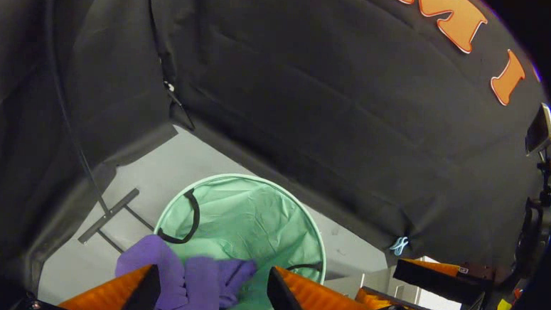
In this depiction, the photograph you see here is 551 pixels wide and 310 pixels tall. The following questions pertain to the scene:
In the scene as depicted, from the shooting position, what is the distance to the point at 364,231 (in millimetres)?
830

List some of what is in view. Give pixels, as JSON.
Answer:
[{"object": "black loop handle", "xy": [196, 218]}, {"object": "pale green laundry hamper", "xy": [261, 216]}]

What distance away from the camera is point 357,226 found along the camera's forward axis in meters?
0.829

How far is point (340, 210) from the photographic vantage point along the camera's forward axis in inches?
32.66

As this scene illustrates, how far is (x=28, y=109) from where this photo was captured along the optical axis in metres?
0.259
